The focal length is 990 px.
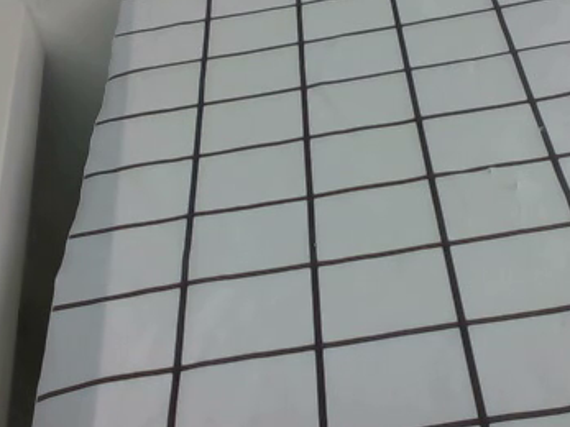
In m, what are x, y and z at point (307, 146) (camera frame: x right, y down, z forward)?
(0.010, -0.029, 0.436)

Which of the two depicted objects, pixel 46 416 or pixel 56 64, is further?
pixel 56 64

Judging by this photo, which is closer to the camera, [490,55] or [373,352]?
[373,352]

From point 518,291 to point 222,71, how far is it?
214 mm

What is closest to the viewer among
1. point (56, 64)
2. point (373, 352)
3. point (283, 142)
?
point (373, 352)

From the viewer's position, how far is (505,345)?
1.078 ft

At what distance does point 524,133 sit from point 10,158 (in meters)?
0.243

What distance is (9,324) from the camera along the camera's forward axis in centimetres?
41.5

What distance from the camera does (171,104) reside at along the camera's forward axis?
19.07 inches

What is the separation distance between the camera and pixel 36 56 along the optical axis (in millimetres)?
589

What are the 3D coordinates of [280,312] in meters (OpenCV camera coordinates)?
(-0.002, 0.036, 0.361)

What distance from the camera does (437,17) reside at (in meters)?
0.498

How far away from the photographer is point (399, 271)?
0.365m

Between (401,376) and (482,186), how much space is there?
3.96 inches

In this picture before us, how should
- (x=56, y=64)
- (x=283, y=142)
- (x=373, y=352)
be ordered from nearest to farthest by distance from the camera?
(x=373, y=352) < (x=283, y=142) < (x=56, y=64)

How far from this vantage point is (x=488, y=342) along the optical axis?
33.1cm

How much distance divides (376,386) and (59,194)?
13.92 inches

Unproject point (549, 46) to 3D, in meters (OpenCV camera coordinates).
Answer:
(0.124, -0.078, 0.458)

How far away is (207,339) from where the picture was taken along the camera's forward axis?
35.8cm

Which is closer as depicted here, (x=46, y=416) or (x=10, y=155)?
(x=46, y=416)

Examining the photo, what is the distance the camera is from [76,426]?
0.340m

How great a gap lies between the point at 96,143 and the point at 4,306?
0.094m

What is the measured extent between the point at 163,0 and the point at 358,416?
32.5cm
